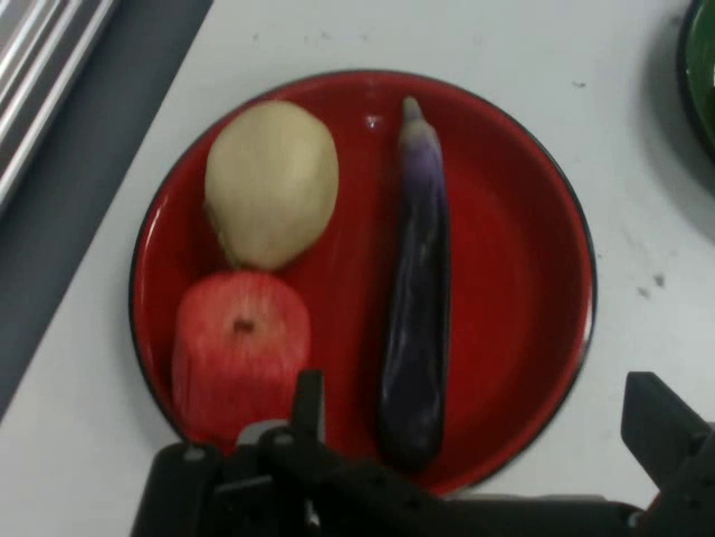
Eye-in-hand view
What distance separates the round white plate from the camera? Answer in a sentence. No round white plate in view, so I can't say.
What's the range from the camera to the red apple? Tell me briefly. Roughly 0.310 metres from the viewpoint.
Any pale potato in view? Yes
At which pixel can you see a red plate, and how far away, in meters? (x=515, y=258), 0.375 metres
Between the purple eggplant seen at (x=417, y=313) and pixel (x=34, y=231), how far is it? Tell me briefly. Roughly 0.241 metres in a straight line.
